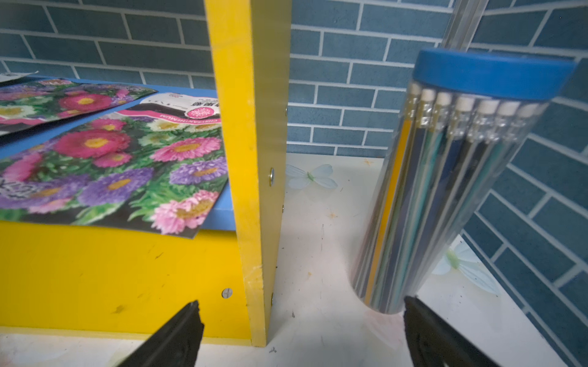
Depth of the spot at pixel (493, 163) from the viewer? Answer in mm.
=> 111
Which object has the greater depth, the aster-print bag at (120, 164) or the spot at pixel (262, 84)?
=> aster-print bag at (120, 164)
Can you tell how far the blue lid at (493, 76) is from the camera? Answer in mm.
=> 91
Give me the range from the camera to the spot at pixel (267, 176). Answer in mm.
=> 105
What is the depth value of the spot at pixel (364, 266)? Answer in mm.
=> 196
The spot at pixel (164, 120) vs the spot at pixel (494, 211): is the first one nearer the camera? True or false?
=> True
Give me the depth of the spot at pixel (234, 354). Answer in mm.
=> 171
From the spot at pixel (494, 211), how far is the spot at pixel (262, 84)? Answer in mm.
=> 412
